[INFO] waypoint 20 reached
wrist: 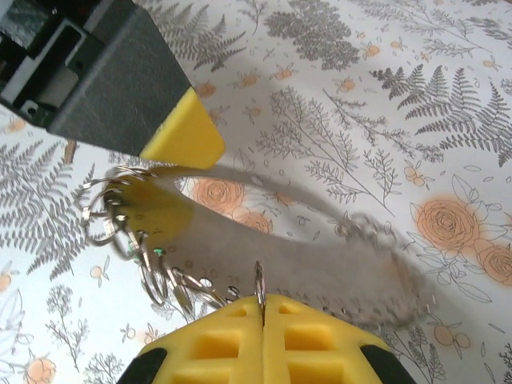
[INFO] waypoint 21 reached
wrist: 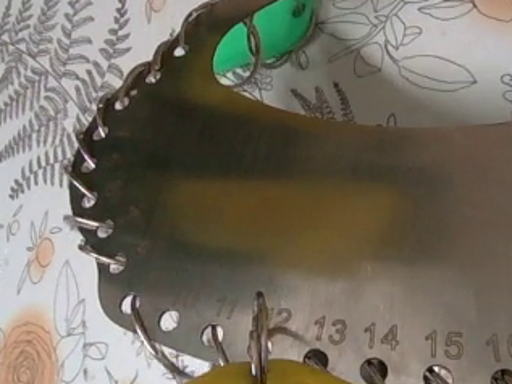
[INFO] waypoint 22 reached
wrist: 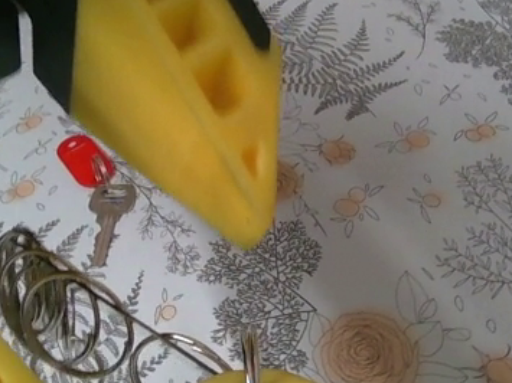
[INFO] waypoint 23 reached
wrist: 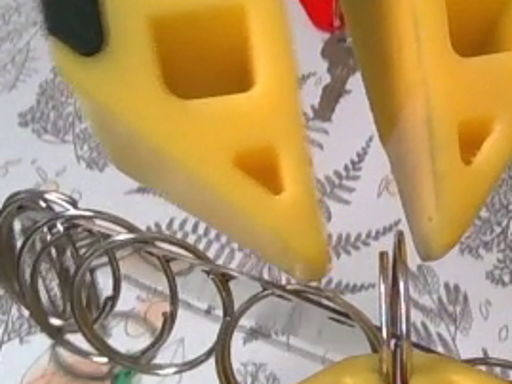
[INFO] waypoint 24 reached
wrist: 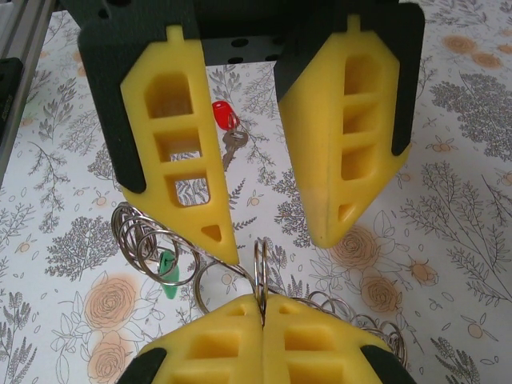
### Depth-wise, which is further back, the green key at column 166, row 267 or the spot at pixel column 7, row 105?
That's the spot at pixel column 7, row 105.

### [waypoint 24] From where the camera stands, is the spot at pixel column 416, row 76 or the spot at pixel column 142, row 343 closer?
Closer: the spot at pixel column 416, row 76

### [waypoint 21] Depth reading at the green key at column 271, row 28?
Somewhere near 17.5 centimetres.

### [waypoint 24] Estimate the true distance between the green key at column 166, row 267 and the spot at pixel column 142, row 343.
About 5.5 centimetres.

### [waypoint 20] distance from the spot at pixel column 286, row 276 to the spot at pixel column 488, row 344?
I'd say 12.8 centimetres.

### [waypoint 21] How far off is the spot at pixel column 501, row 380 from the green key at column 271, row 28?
About 10.8 centimetres, straight-line.

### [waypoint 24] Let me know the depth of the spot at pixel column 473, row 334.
Roughly 21.2 centimetres.

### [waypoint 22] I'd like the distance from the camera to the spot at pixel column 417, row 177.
That's 29.5 centimetres.

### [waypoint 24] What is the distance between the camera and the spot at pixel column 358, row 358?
Roughly 5.9 centimetres.

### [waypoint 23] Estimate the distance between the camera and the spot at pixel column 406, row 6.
Around 8.6 centimetres.

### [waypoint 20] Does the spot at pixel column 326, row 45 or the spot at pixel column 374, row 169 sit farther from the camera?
The spot at pixel column 326, row 45 is more distant.

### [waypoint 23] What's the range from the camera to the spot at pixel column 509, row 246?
Roughly 26.6 centimetres.

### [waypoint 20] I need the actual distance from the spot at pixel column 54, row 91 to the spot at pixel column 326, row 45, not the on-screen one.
They're about 28.0 centimetres apart.

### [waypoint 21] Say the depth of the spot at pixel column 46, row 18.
I'd say 26.4 centimetres.

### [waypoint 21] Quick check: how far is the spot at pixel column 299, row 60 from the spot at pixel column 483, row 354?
I'd say 9.3 centimetres.

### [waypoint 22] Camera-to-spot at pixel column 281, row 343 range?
It's about 24.7 centimetres away.

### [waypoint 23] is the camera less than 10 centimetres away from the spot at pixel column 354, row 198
No.

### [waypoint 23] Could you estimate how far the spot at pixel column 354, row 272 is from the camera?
Maybe 27.4 centimetres.

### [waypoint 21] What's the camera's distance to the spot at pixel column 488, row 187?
Approximately 13.3 centimetres.

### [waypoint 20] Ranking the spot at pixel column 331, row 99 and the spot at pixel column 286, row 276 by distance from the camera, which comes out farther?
It would be the spot at pixel column 331, row 99.

